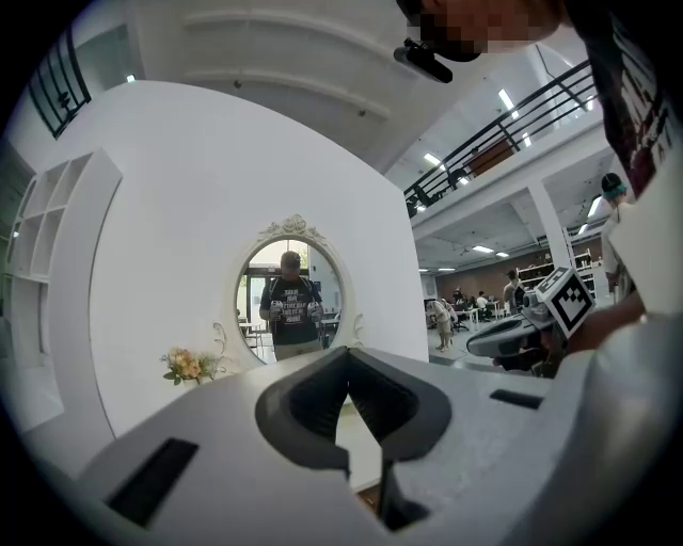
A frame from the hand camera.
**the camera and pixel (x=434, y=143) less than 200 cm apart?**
No.

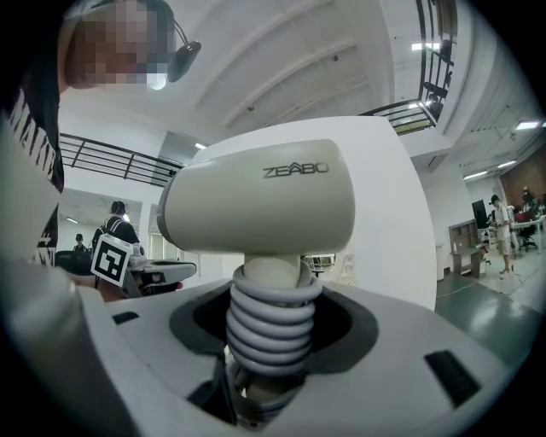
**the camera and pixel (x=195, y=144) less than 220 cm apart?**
No.

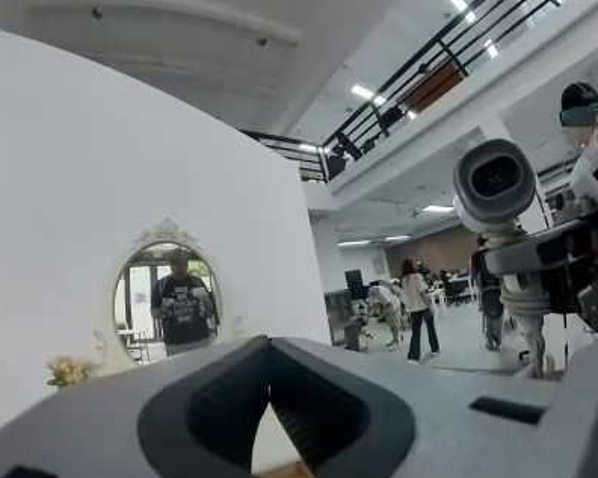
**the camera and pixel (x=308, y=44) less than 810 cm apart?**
Yes.

